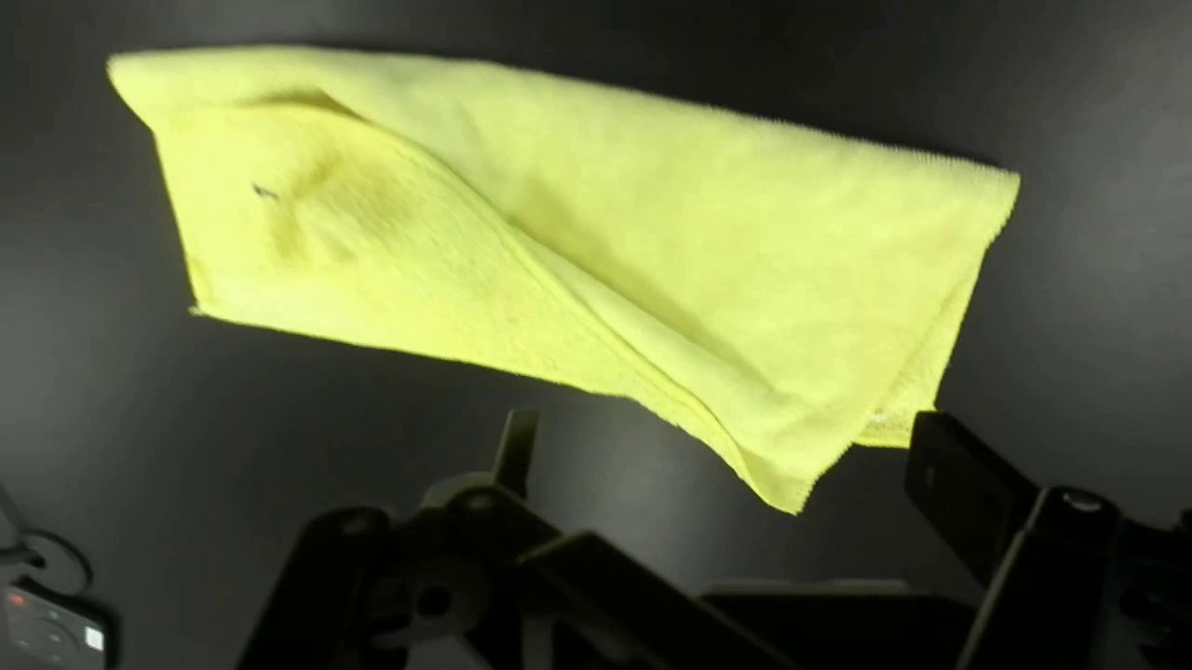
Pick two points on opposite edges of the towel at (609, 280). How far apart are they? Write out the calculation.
Actual span ≈ 36.3 cm
Edges: (167, 189), (952, 352)
Span in pixels = √((952 - 167)² + (352 - 189)²) = 802 px
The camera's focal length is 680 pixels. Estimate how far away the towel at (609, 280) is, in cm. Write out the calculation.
Depth = focal length × actual span / span in pixels = 680 × 36.3 / 802 = 30.8 cm
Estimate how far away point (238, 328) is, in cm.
36.8
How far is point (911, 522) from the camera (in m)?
0.33
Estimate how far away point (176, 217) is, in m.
0.34
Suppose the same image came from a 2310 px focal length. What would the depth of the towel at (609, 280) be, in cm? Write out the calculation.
Depth = focal length × actual span / span in pixels = 2310 × 36.3 / 802 = 104.6 cm
